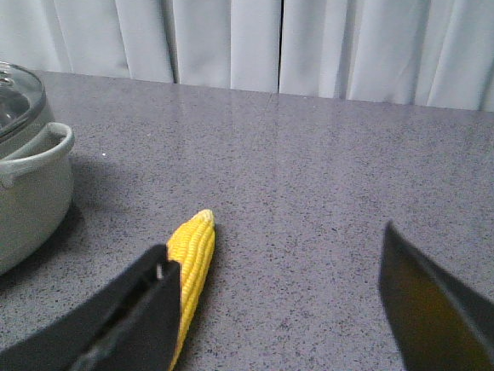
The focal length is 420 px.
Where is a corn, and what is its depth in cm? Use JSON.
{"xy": [190, 246], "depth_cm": 37.1}
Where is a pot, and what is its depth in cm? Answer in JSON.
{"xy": [37, 181], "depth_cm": 37.6}
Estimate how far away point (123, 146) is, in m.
0.599
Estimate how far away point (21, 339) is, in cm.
33.8
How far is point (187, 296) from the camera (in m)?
0.332
